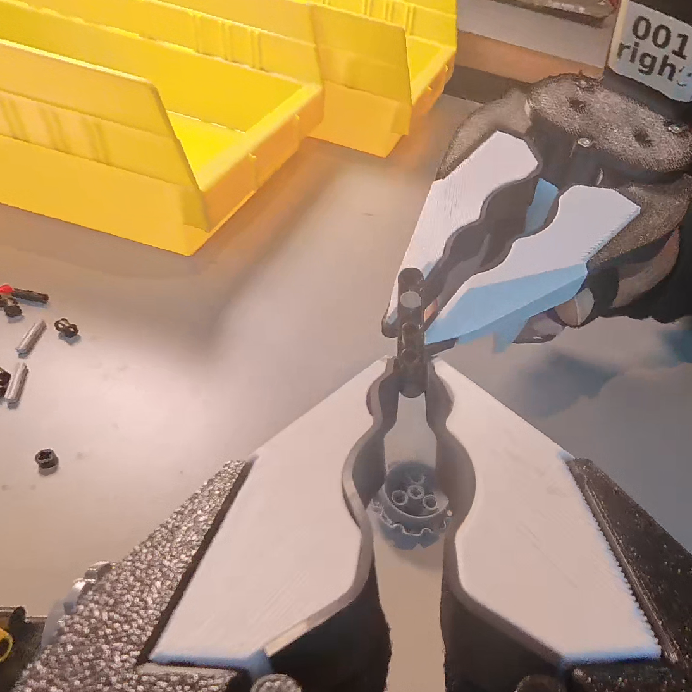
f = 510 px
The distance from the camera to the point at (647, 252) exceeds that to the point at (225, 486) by 0.083 meters.
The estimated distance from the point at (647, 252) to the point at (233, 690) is 0.185 meters.
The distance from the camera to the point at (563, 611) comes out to 0.061 meters.
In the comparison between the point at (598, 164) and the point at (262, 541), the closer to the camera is the point at (262, 541).
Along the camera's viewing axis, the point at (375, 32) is 0.421 meters out.
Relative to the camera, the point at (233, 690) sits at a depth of 0.058 meters.
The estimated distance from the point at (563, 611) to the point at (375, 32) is 0.448 meters.
